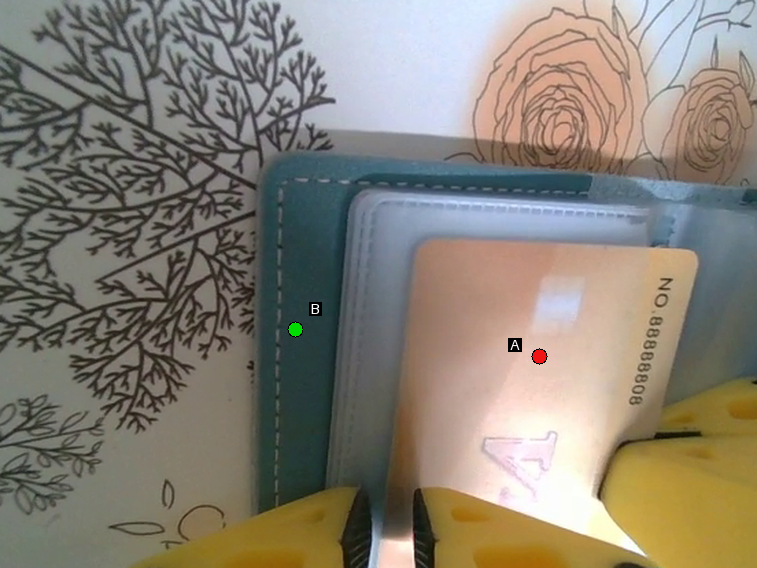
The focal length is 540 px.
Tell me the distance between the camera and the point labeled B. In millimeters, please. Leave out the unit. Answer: 80
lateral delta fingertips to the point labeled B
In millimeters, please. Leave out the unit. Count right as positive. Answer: -14
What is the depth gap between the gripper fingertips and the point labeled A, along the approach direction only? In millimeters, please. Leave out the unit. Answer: 10
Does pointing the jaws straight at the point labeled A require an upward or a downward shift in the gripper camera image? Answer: up
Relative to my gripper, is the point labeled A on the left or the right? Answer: right
